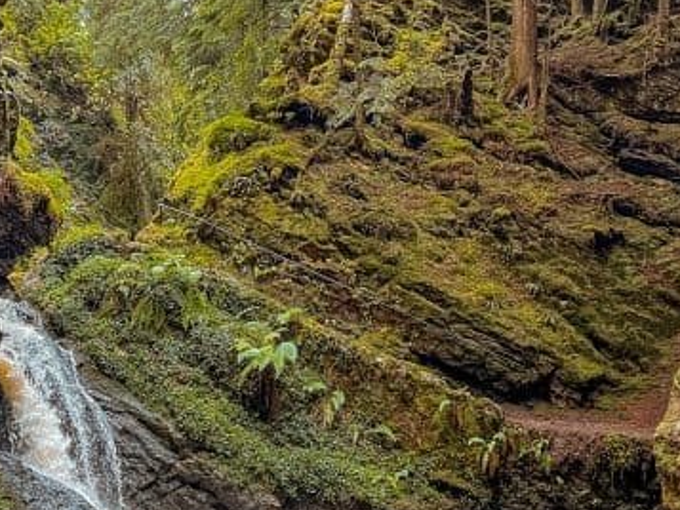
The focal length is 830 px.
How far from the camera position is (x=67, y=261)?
18879mm

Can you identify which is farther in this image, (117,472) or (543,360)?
(543,360)

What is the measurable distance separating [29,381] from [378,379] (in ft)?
21.5

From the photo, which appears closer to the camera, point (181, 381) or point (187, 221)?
point (181, 381)

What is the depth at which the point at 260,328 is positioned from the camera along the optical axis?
1619cm

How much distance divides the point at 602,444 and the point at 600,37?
42.6 feet

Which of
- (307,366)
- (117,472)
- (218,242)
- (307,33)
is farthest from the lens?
(307,33)

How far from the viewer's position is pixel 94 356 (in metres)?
15.6

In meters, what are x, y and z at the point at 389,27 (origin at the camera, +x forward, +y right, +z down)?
(22.76, 1.26, -5.98)

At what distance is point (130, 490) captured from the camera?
13230mm

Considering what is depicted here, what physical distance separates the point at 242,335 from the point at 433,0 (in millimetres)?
12911

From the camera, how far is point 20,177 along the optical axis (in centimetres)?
1434

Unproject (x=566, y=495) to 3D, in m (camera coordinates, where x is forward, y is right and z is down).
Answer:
(14.22, 3.85, 4.13)

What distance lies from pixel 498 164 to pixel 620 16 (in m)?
6.92

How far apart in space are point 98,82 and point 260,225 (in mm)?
14649

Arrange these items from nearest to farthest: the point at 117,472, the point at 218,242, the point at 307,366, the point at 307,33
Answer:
the point at 117,472, the point at 307,366, the point at 218,242, the point at 307,33

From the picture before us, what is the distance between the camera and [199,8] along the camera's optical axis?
849 inches

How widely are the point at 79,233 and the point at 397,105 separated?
346 inches

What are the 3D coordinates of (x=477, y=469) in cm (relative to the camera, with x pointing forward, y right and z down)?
(1469, 242, 381)

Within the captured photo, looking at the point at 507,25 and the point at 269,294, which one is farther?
the point at 507,25

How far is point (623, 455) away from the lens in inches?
557

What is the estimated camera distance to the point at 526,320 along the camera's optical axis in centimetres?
1727

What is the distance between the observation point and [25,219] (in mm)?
14374
